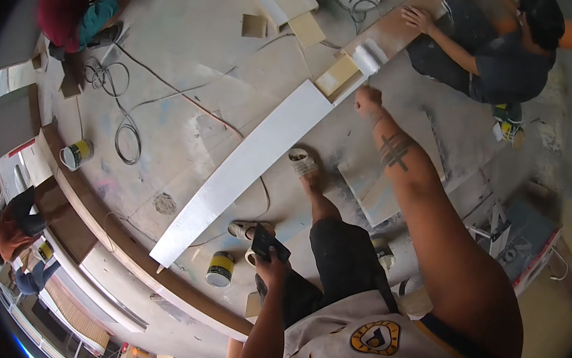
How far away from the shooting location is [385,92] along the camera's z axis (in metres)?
0.923

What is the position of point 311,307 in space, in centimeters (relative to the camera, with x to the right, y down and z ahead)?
(6.9, 37.1, 53.5)

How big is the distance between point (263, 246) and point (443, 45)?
1016 millimetres

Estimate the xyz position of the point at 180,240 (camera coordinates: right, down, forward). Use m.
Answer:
(-0.561, 0.331, 1.012)

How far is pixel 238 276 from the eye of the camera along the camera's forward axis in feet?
4.820

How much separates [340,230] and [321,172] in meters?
0.493

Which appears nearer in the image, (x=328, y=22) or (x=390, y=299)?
(x=390, y=299)

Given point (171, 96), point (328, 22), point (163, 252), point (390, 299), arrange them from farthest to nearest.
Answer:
point (163, 252), point (171, 96), point (328, 22), point (390, 299)

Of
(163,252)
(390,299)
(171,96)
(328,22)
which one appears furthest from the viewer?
(163,252)

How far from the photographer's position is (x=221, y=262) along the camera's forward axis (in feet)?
3.977

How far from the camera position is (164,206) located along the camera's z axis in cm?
117.8

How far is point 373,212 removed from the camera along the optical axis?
1.201 meters

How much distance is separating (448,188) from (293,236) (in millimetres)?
1090

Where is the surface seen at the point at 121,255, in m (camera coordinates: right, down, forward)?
(-1.216, 0.571, 1.161)

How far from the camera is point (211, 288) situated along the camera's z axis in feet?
4.956

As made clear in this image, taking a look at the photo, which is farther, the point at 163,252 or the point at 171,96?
the point at 163,252

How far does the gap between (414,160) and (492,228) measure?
1592mm

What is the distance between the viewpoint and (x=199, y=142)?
102.5cm

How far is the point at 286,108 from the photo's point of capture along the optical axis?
75.7 cm

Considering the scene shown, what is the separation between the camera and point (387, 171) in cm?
38.2

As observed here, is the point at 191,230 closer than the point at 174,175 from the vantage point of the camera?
Yes

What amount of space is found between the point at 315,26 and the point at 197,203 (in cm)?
92.6

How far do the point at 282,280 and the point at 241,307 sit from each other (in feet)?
4.314
